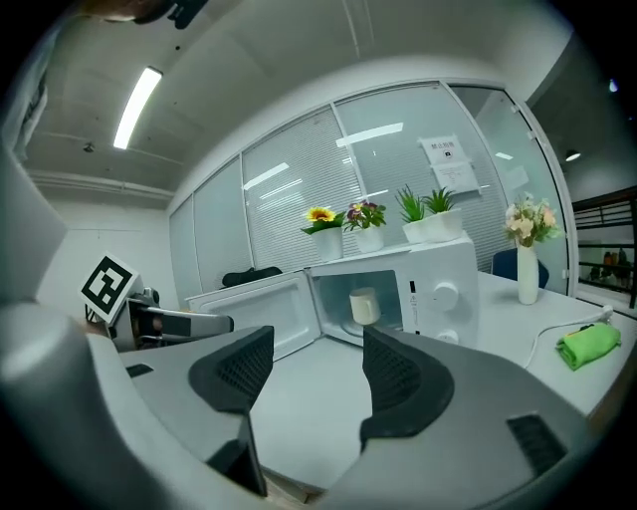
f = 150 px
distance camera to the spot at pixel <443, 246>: 171 millimetres.
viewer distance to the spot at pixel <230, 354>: 52 millimetres.
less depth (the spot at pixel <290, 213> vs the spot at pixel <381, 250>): The spot at pixel <381, 250>.
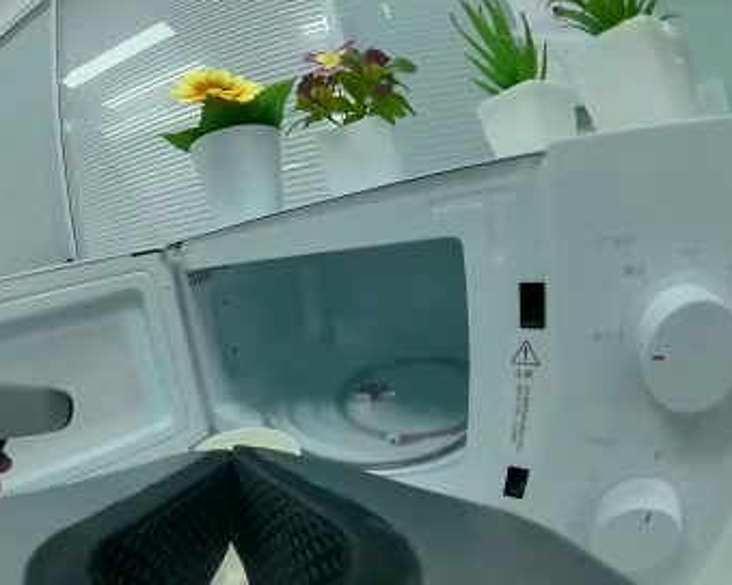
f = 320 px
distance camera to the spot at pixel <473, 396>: 189 millimetres.
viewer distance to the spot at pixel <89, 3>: 734 millimetres.
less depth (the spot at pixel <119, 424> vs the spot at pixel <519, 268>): The spot at pixel <519, 268>.
